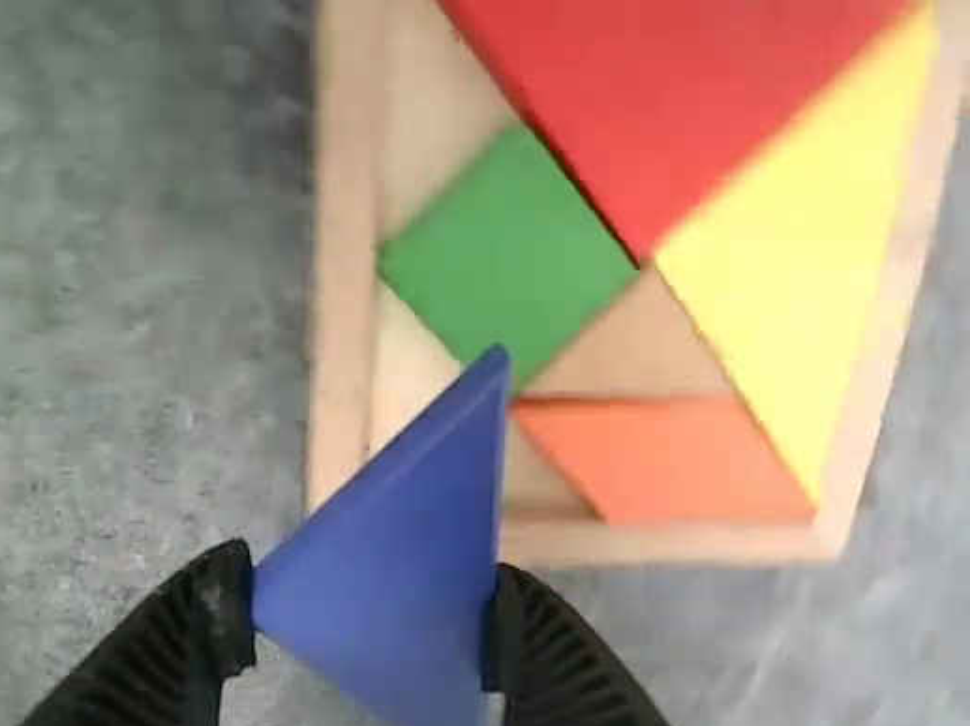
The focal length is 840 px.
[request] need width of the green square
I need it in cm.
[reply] 4
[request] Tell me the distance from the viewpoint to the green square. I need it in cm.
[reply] 16
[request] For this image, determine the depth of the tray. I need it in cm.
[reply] 15
